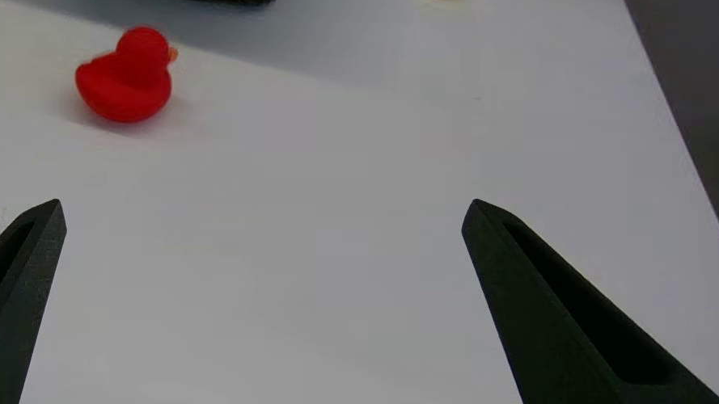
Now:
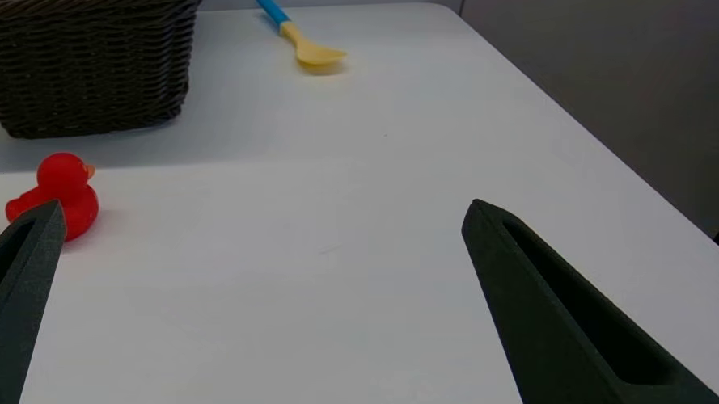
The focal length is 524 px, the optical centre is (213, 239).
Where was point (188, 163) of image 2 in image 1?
[272, 64]
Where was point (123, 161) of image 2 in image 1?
[204, 40]
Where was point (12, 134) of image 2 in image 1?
out of view
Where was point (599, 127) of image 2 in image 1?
[693, 129]
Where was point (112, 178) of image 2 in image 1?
[191, 60]
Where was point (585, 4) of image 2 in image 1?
out of view
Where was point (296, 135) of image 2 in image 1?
[392, 64]
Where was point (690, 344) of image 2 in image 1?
hidden
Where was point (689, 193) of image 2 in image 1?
out of view
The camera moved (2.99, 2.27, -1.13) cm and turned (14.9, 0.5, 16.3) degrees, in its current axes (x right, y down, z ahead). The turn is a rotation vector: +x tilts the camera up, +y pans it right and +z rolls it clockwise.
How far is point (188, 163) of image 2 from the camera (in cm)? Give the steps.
In image 1: (272, 64)
Lens distortion: small
Corrected for the turn = (272, 64) rotated by (-14.9, -0.5, -16.3) degrees = (234, 196)
Parallax in x = 234 − 188 = 46 px
Pixels from centre = 234 − 213 = 21 px
Depth = (focal length × move right − pixels from centre × move ahead) ÷ parallax = (524 × 2.99 − 21 × (-1.13)) ÷ 46 = (1566.76 − (-23.73)) ÷ 46 = 1590.49 ÷ 46 = 34.6 cm
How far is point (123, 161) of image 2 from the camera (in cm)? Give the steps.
In image 1: (204, 40)
Lens distortion: small
Corrected for the turn = (204, 40) rotated by (-14.9, -0.5, -16.3) degrees = (166, 193)
Parallax in x = 166 − 123 = 43 px
Pixels from centre = 166 − 213 = -47 px
Depth = (focal length × move right − pixels from centre × move ahead) ÷ parallax = (524 × 2.99 − (-47) × (-1.13)) ÷ 43 = (1566.76 − 53.11) ÷ 43 = 1513.65 ÷ 43 = 35.2 cm
